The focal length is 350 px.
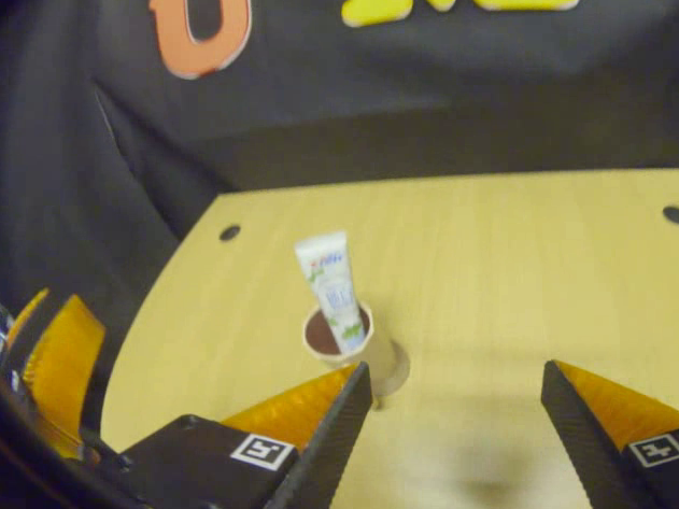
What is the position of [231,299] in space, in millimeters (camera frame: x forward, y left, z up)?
(551, 178, -80)

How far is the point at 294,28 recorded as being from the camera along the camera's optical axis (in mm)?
412

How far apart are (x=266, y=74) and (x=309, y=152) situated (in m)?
0.17

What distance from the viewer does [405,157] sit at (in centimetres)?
53.1

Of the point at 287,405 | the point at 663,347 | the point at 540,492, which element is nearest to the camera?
the point at 287,405

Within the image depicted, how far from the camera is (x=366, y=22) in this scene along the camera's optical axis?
374 mm

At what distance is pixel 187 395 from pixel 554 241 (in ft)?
1.89

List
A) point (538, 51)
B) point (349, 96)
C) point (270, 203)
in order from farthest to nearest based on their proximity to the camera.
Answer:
point (270, 203), point (349, 96), point (538, 51)

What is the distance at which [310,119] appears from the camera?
527 millimetres

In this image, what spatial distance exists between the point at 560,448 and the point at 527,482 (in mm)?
50

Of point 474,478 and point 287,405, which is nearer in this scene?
point 287,405

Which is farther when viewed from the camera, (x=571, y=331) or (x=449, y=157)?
(x=449, y=157)

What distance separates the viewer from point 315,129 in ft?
1.77

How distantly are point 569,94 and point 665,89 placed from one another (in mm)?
152

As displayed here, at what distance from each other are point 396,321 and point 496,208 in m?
0.26

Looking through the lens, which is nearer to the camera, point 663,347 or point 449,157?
point 663,347

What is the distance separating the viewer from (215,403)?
0.41 m

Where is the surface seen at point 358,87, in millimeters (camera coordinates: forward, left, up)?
(457, -12, 267)

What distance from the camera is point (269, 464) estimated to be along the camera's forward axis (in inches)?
2.88

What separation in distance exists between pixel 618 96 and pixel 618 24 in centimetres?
12.3

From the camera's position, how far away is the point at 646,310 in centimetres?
28.7

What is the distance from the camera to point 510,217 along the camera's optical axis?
1.571 feet

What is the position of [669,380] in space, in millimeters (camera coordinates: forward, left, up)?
(219, -317, -156)
